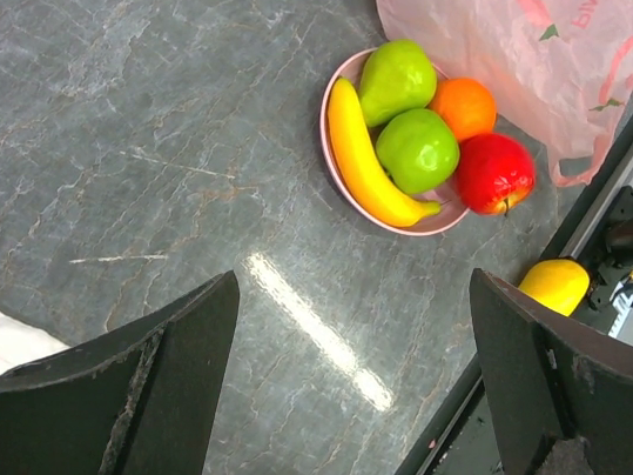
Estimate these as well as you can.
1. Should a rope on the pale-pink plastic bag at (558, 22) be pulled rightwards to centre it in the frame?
no
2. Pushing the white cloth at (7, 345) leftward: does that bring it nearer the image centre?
no
